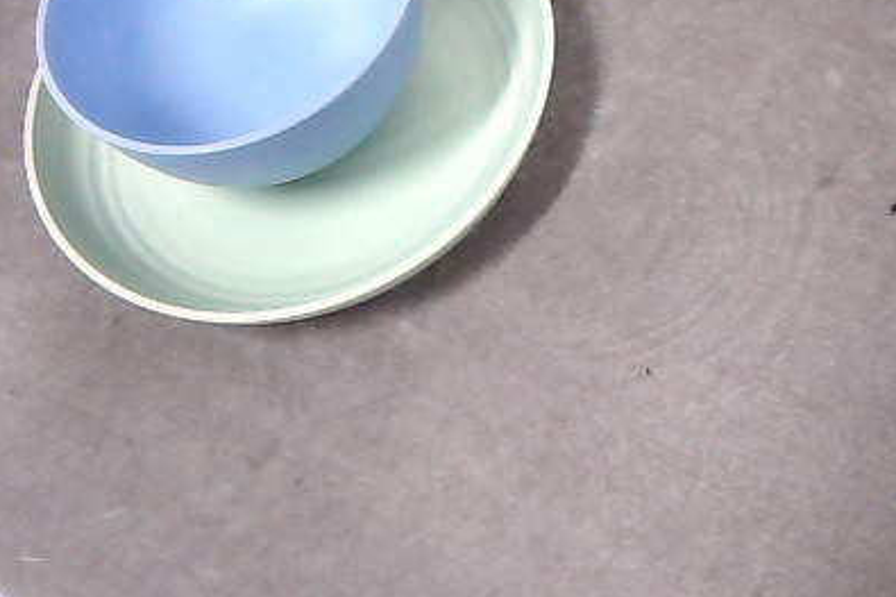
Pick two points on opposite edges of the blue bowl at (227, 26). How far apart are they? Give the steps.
Real size ≈ 13.6 cm
Opposite edges: (37, 20), (418, 20)
Apparent size = 418 - 37 = 381 px
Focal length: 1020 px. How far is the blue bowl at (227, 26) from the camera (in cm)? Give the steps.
Depth = focal length * real size / apparent size = 1020 * 13.6 / 381 = 36.4 cm
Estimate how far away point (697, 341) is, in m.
0.332
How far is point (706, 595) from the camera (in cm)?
30.4
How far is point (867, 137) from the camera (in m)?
0.350
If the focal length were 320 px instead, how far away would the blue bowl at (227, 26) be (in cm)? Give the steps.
Depth = focal length * real size / apparent size = 320 * 13.6 / 381 = 11.4 cm
